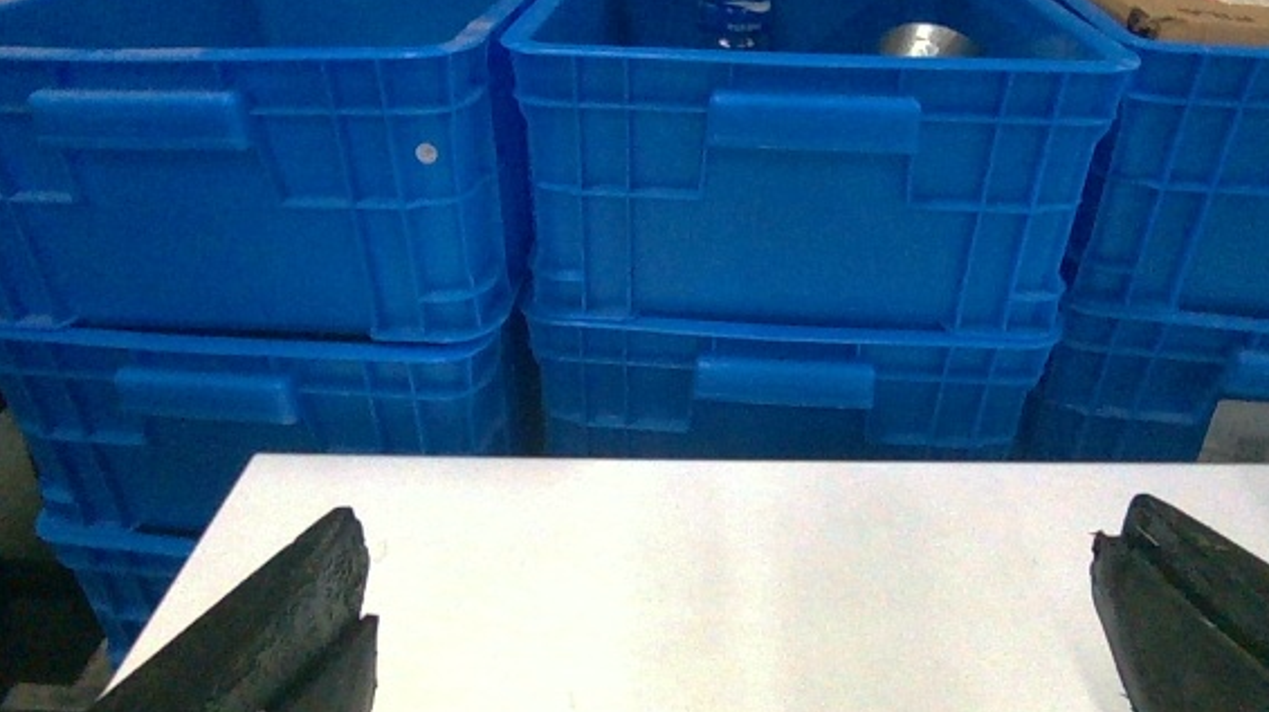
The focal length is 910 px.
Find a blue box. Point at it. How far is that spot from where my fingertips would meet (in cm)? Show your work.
Where the fingertips would meet: at (741, 520), depth ≈ 10.0 cm
Blue box: at (820, 180), depth ≈ 46.9 cm
Ahead = object depth - fingertip depth = 46.9 - 10.0 = 36.9 cm
Right of the fingertips ≈ 7.3 cm
Down from the fingertips ≈ -9.2 cm
Straight-line distance = sqrt(ahead^2 + right^2 + down^2) = sqrt(36.9^2 + 7.3^2 + (-9.2)^2) = 38.7 cm
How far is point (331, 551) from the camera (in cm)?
9.0
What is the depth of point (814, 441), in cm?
55.3
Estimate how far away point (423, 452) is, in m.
0.52
